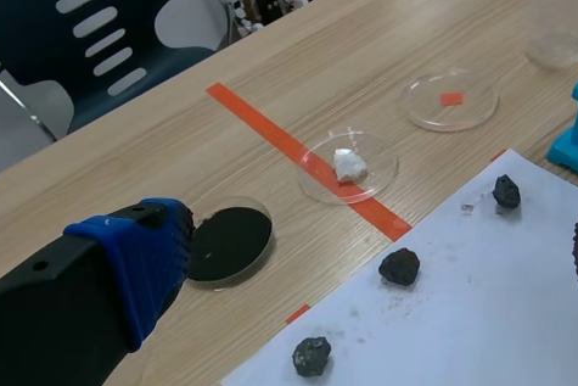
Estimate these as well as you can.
How wide should I open the fingers to get around the dark grey rock located at (310,353)?
Answer: around 23 millimetres
